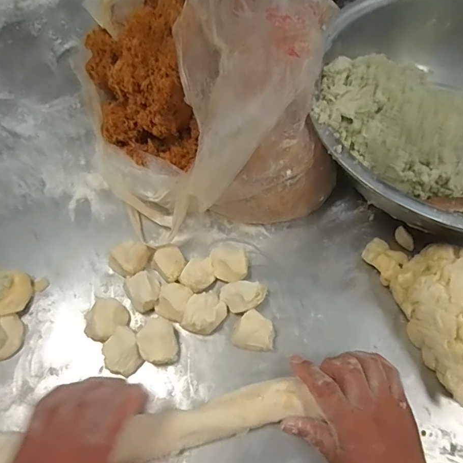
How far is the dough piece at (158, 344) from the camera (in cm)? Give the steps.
Endpoints: (157, 316), (157, 365)
True span ≈ 5.5 cm
Apparent span = 365 - 316 = 49 px
Focal length ≈ 400 px
Depth = focal length · true span / apparent span = 400 · 5.5 / 49 = 44.9 cm
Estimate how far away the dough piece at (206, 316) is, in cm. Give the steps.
Endpoints: (183, 314), (227, 314)
True span ≈ 5.1 cm
Apparent span = 227 - 183 = 44 px
Depth = focal length · true span / apparent span = 400 · 5.1 / 44 = 46.4 cm
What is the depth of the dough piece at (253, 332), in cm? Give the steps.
Endpoints: (231, 334), (275, 333)
True span ≈ 4.8 cm
Apparent span = √((275 - 231)² + (334 - 333)²) = 44 px
Depth = focal length · true span / apparent span = 400 · 4.8 / 44 = 43.6 cm
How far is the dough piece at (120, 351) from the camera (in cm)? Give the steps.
Endpoints: (125, 326), (125, 377)
True span ≈ 5.6 cm
Apparent span = 377 - 326 = 51 px
Depth = focal length · true span / apparent span = 400 · 5.6 / 51 = 43.9 cm
